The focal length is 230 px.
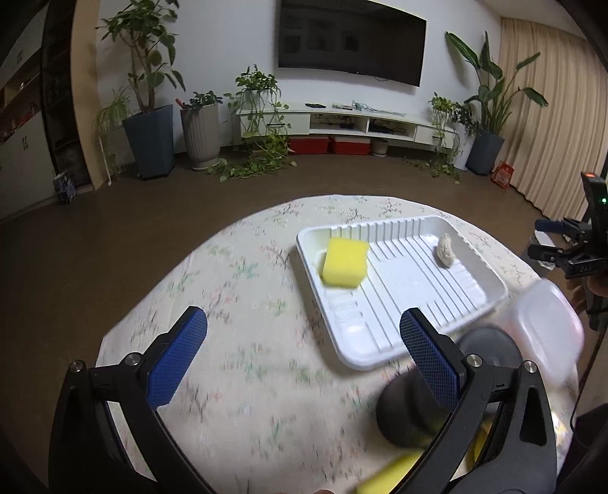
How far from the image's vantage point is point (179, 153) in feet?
5.789

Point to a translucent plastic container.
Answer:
(547, 327)

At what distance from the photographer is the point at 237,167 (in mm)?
1577

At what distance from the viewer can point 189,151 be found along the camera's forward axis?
4.887 feet

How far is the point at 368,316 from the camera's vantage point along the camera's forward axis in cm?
24.8

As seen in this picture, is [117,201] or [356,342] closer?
[356,342]

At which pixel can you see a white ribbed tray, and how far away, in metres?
(471, 304), 0.257 metres

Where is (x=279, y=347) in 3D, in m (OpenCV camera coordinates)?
(-0.023, 0.104, 0.218)

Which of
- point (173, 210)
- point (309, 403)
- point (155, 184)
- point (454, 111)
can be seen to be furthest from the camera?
point (454, 111)

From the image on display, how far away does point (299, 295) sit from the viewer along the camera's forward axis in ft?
0.883

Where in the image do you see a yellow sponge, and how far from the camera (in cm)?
[345, 263], 27.7 cm

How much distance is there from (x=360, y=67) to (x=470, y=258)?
77.33 inches

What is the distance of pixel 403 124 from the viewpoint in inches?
72.11

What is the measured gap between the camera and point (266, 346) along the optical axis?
0.714ft

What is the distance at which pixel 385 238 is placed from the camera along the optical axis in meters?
0.349

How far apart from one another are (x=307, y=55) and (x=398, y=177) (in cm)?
123.2

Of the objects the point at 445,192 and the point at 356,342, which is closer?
the point at 356,342

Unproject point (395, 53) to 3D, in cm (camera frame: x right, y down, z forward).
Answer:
(82.0, -167.5, 144.0)

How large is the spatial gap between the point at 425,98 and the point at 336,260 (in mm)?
2408

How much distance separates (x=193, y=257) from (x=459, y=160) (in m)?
2.619
